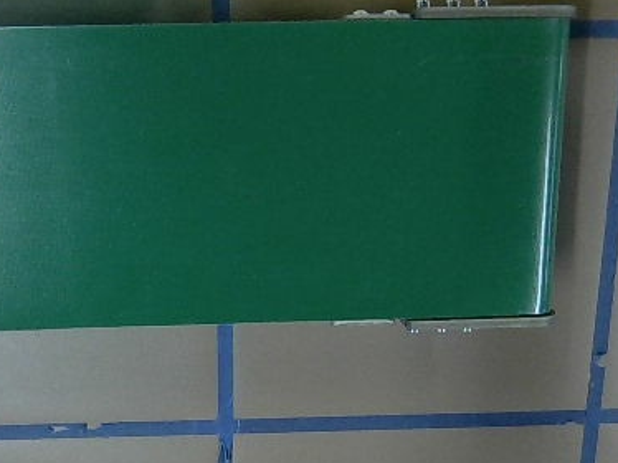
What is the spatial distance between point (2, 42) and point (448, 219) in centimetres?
23.7

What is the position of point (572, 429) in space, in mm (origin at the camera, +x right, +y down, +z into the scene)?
(171, 129, 508)

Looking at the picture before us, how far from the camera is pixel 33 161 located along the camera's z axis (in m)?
0.374

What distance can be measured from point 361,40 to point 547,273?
0.155 metres

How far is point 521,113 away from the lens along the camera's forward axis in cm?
40.0

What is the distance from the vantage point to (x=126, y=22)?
43.2cm

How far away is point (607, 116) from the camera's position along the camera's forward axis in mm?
475

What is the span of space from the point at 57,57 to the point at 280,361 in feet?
0.729

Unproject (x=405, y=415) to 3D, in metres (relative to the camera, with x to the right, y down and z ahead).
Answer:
(0.062, 0.118, 0.492)

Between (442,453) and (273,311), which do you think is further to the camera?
(442,453)

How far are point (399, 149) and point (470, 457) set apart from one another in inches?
8.83

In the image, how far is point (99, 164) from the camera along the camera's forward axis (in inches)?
14.89

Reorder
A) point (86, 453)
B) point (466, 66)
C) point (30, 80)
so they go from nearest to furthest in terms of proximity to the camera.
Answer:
point (30, 80)
point (466, 66)
point (86, 453)

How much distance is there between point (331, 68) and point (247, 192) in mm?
73

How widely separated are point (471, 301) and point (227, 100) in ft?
0.538

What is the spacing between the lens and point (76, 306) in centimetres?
38.5

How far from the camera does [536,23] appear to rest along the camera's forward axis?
0.393m

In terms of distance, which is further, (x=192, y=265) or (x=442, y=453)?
(x=442, y=453)

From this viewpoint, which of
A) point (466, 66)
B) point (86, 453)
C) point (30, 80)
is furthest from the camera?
point (86, 453)

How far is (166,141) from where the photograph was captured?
0.380m

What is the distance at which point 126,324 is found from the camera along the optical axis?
38.9 centimetres

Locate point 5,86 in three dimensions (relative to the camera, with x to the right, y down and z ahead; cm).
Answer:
(-14.6, -7.0, 36.7)
